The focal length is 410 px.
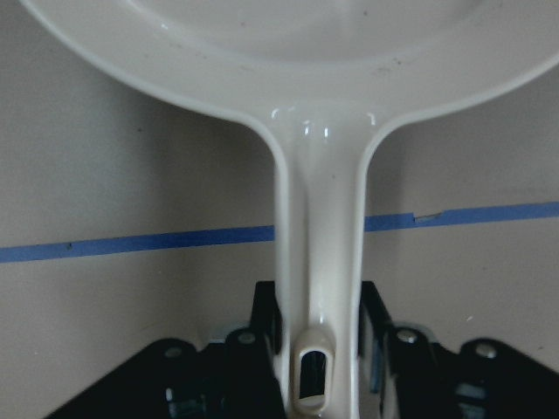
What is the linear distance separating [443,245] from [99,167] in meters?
0.20

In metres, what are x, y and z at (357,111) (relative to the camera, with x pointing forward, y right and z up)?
(0.145, 0.025, 0.034)

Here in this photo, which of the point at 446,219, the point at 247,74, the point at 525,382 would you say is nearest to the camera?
the point at 525,382

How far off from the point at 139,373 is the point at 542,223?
0.757ft

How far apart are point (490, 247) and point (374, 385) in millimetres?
152

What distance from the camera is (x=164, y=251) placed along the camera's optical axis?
0.23 meters

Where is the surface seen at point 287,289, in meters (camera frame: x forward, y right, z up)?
(0.152, 0.000, -0.030)

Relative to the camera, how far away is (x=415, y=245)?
23.8cm

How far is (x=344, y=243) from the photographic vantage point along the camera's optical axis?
0.15 meters

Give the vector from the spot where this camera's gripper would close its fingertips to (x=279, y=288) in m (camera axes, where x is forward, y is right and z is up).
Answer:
(-0.008, -0.014, 0.009)

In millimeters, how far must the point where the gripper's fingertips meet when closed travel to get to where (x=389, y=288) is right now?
107

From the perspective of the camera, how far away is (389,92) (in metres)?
0.15

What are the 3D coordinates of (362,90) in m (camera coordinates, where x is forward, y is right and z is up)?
(0.161, 0.029, 0.046)

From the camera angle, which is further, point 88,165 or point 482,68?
point 88,165

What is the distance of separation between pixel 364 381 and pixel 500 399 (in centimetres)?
20.7

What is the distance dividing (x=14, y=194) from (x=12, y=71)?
6.5 cm

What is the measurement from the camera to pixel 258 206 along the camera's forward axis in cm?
22.3

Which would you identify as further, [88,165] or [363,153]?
[88,165]

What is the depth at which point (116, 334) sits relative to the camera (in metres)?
0.26

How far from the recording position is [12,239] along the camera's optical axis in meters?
0.23

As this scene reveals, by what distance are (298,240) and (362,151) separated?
0.130ft

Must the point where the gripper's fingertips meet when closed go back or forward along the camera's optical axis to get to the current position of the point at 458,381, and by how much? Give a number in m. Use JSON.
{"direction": "back", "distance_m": 0.060}

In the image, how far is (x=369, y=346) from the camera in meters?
0.13

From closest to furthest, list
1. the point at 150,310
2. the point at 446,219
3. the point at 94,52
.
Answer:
1. the point at 94,52
2. the point at 446,219
3. the point at 150,310

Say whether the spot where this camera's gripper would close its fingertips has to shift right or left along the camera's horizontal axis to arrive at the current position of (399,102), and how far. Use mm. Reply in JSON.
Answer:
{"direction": "right", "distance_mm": 28}

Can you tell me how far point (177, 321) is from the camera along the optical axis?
25.8 cm

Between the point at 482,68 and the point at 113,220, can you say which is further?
the point at 113,220
